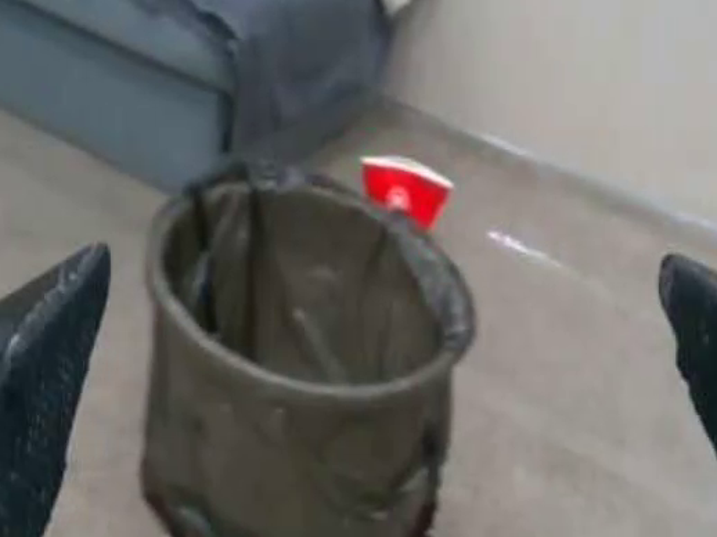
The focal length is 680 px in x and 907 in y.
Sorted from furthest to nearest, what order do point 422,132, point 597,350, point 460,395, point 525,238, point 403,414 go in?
point 422,132 > point 525,238 > point 597,350 > point 460,395 > point 403,414

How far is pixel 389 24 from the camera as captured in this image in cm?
146.1

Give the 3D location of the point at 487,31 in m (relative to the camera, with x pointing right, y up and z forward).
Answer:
(0.296, 0.410, 1.600)

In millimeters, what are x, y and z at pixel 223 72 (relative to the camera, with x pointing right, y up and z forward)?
(-197, 213, 981)

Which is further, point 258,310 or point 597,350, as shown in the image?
point 597,350

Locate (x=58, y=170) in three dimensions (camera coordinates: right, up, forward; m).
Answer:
(-0.502, 0.122, 1.104)

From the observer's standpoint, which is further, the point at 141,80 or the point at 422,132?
the point at 422,132

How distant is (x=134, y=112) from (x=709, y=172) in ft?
3.93

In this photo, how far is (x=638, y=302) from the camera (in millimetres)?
1209

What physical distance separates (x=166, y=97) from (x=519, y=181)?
2.632 ft

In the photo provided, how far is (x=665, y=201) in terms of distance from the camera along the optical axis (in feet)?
5.14

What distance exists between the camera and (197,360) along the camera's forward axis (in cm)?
43.3

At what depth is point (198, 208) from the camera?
22.27 inches

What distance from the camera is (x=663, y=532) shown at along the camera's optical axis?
2.592 ft

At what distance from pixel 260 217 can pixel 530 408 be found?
46.2 cm

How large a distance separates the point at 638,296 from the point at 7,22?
45.99 inches

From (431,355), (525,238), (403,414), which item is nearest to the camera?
(403,414)

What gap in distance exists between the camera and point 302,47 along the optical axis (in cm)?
114.2

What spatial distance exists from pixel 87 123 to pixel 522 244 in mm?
797

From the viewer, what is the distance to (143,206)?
3.552 feet

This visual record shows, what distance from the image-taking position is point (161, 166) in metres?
1.11

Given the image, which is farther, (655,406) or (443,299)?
(655,406)

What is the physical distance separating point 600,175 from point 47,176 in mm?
1182
